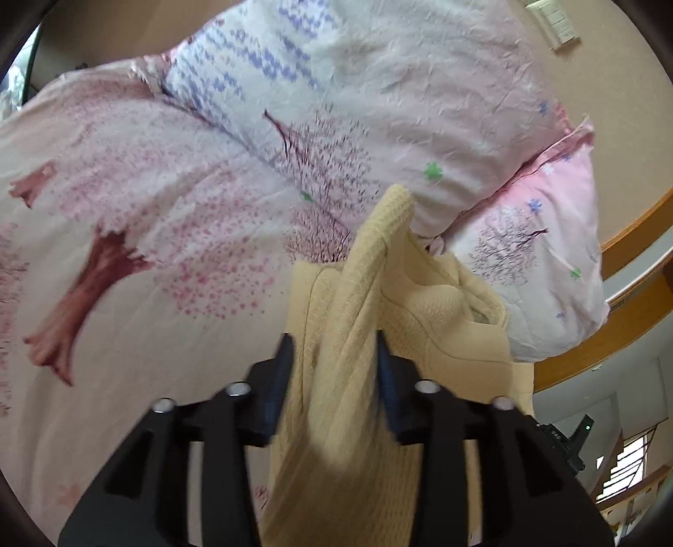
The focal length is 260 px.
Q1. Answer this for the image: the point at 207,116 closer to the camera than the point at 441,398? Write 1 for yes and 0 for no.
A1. 0

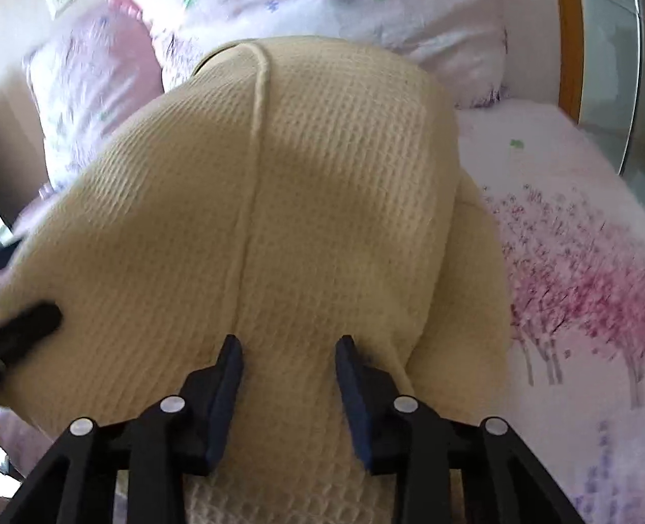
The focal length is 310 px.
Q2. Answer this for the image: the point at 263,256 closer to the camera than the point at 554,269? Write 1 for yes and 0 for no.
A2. 1

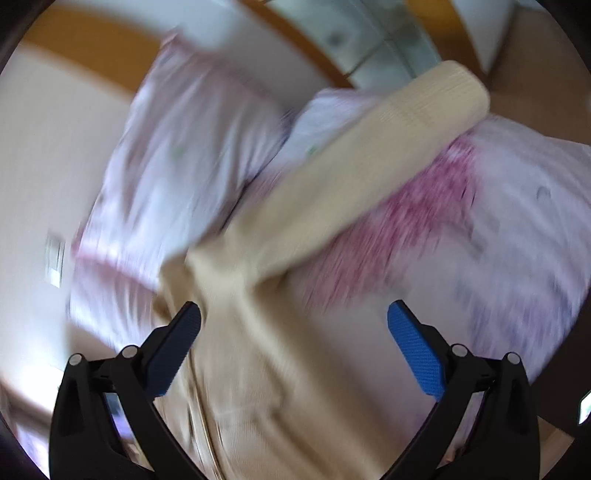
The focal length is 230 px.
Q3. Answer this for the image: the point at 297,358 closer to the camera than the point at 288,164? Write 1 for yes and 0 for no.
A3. 1

